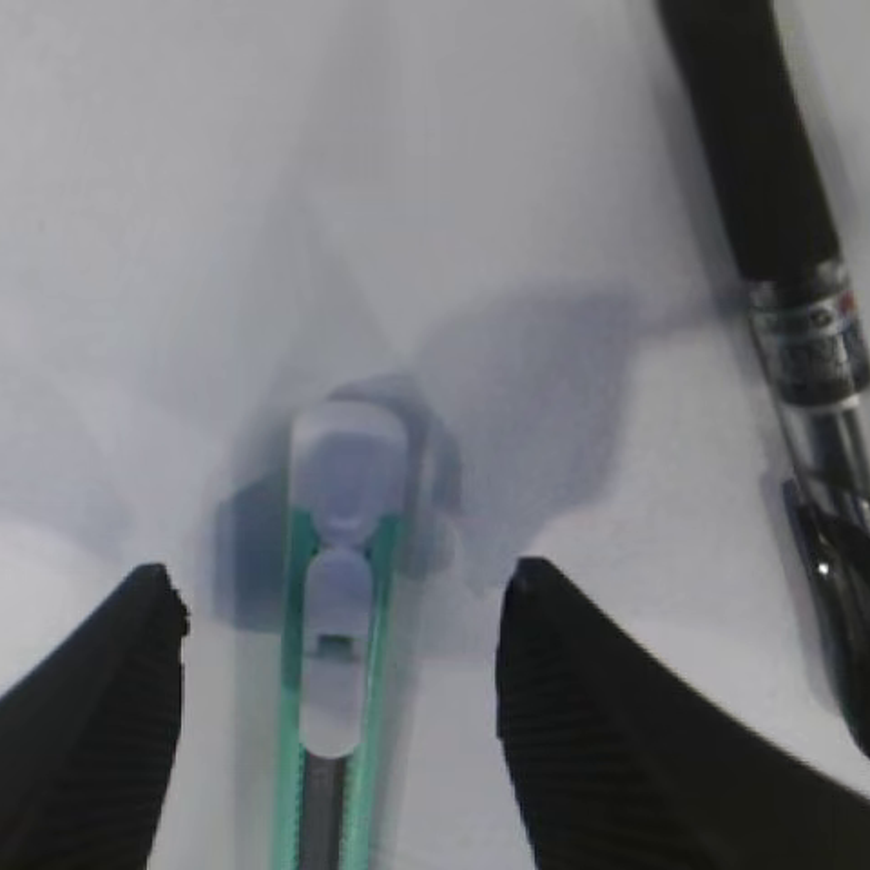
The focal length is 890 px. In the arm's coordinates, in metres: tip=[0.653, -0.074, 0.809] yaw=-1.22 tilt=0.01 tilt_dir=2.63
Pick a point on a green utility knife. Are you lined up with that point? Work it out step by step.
Green utility knife: at (336, 724)
Where the gripper would land: (333, 588)
Offset right in the image ≈ 0.001 m
Offset up in the image ≈ -0.021 m
Image right, in the arm's axes = (cos(yaw), sin(yaw)) = (cos(-1.22), sin(-1.22)) = (0.344, -0.939)
Image up, in the arm's axes = (-sin(yaw), cos(yaw)) = (0.939, 0.344)
Move = offset right * image right + offset up * image up = 0.001 * (0.344, -0.939) + (-0.021) * (0.939, 0.344) = (-0.019, -0.008) m
New position = tip + move = (0.653, -0.074) + (-0.019, -0.008) = (0.634, -0.082) m
Distance to move = sqrt((-0.019)^2 + (-0.008)^2) = 0.021 m
Lined up (within 0.02 m)? 0.021 >= 0.02, so no
